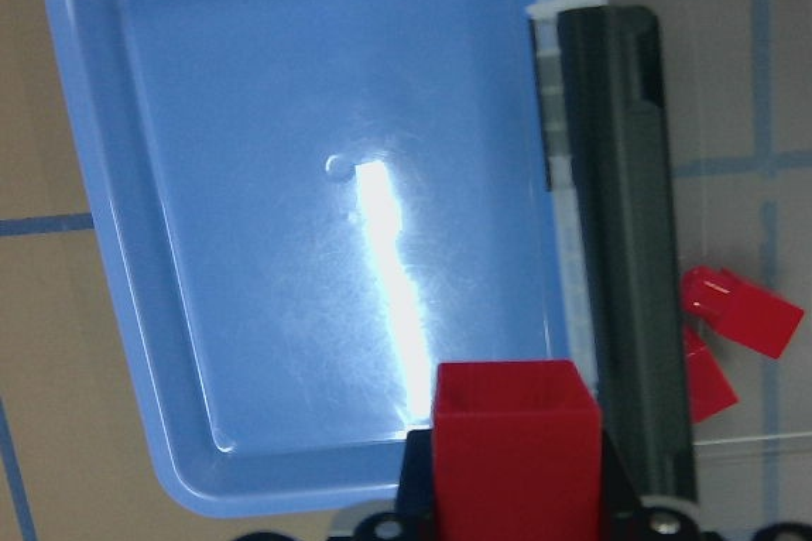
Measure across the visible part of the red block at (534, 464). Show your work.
True span ≈ 3.2 cm
Edge pixels: (434, 464), (600, 464)
Span in pixels = 600 − 434 = 166 px
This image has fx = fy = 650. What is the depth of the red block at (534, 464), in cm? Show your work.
Depth = focal length × true span / span in pixels = 650 × 3.2 / 166 = 12.5 cm
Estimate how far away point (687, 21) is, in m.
0.35
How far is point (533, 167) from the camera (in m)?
0.36
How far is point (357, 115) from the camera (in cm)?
36.3
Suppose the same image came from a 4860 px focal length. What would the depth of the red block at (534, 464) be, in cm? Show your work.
Depth = focal length × true span / span in pixels = 4860 × 3.2 / 166 = 93.7 cm
